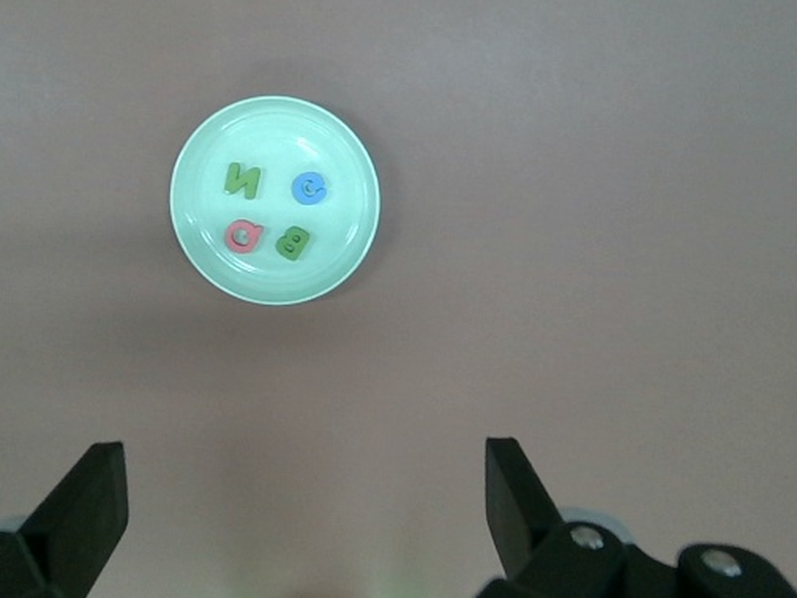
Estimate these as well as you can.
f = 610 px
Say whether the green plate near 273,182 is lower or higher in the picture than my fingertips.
higher
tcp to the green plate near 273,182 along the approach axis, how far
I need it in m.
0.441
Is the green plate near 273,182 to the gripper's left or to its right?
left
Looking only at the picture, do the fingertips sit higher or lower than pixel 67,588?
higher
